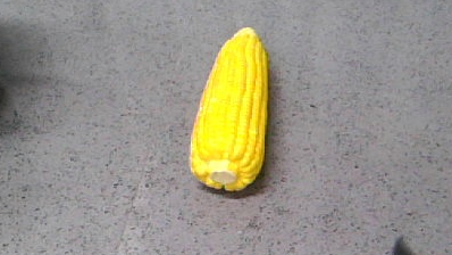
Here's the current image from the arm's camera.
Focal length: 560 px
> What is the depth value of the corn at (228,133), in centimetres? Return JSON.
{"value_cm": 37.1}
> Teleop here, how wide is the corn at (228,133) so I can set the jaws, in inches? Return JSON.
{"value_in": 1.9}
